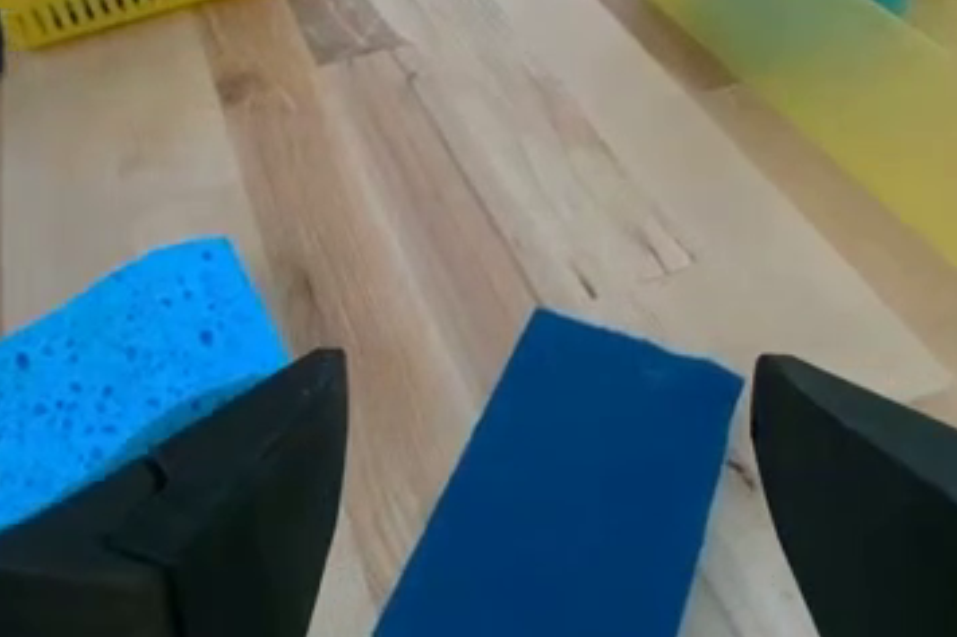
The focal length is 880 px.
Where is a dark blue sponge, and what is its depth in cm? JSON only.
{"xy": [533, 611], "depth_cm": 19.8}
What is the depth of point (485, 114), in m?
0.348
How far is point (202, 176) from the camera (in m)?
0.332
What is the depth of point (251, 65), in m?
0.380
